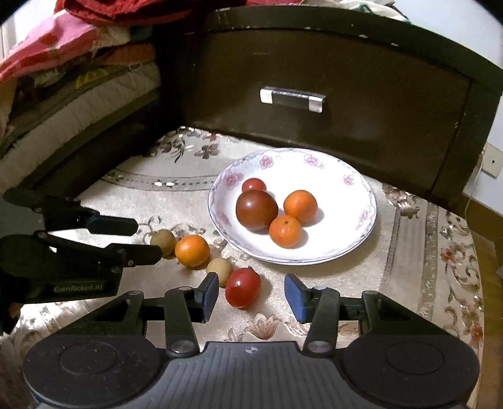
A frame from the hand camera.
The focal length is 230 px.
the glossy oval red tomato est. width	29 millimeters
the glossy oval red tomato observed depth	185 millimeters
